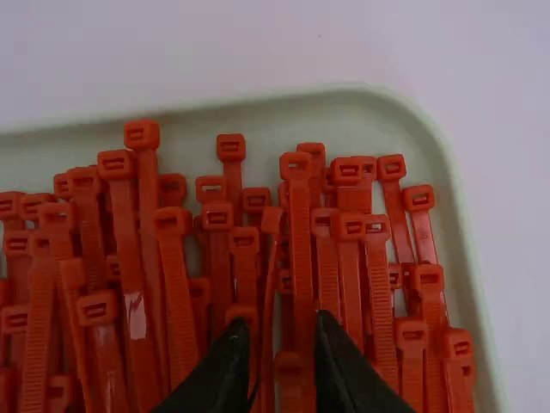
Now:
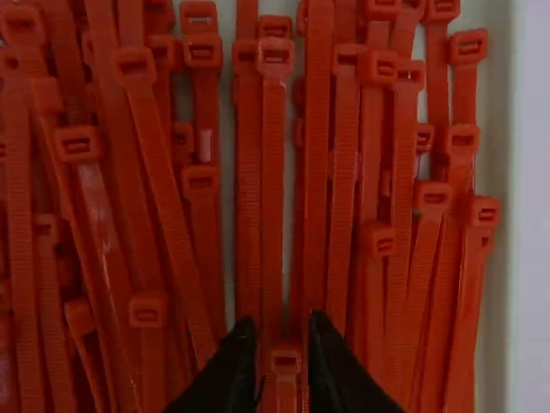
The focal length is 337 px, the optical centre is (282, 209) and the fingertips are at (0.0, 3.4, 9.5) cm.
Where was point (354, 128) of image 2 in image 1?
[334, 278]
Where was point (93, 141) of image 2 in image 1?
[109, 305]
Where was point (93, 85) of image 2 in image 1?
[112, 256]
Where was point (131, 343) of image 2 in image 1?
out of view
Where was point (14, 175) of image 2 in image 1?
[33, 341]
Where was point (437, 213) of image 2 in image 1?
[418, 349]
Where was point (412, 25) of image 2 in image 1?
[369, 185]
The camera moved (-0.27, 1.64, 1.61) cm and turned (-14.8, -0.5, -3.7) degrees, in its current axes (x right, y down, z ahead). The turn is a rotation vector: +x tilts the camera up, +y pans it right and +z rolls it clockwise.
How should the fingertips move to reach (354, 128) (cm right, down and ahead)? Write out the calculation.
Match in image 1: (334, 278)
Lens distortion: small
Without the rotation = (334, 278) rotated by (14.8, 0.5, 3.7) degrees = (334, 193)
Shift in y = 193 − 128 = 65 px
Pixels from centre = 193 − 209 = -16 px
Depth = (focal length × move down − pixels from centre × move ahead) ÷ shift = (337 × 1.64 − (-16) × 1.61) ÷ 65 = (552.68 − (-25.76)) ÷ 65 = 578.44 ÷ 65 = 8.9 cm
Right of the camera = (x − centre x) × depth ÷ focal length = (354 − 282) × 8.9 ÷ 337 = 1.9 cm
Down from the camera = (y − centre y) × depth ÷ focal length = (128 − 209) × 8.9 ÷ 337 = -2.1 cm
Offset = (right, down, depth) − fingertips = (1.9, -2.1, 8.9) − (0.0, 3.4, 9.5) = (1.9, -5.5, -0.6) cm
Would the fingertips close on that exact spot? no
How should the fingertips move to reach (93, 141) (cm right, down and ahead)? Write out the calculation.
Match in image 1: (109, 305)
Lens distortion: small
Without the rotation = (109, 305) rotated by (14.8, 0.5, 3.7) degrees = (116, 205)
Shift in y = 205 − 141 = 64 px
Pixels from centre = 205 − 209 = -4 px
Depth = (focal length × move down − pixels from centre × move ahead) ÷ shift = (337 × 1.64 − (-4) × 1.61) ÷ 64 = (552.68 − (-6.44)) ÷ 64 = 559.12 ÷ 64 = 8.7 cm
Right of the camera = (x − centre x) × depth ÷ focal length = (93 − 282) × 8.7 ÷ 337 = -4.9 cm
Down from the camera = (y − centre y) × depth ÷ focal length = (141 − 209) × 8.7 ÷ 337 = -1.8 cm
Offset = (right, down, depth) − fingertips = (-4.9, -1.8, 8.7) − (0.0, 3.4, 9.5) = (-4.9, -5.2, -0.8) cm
Would the fingertips close on that exact spot? no
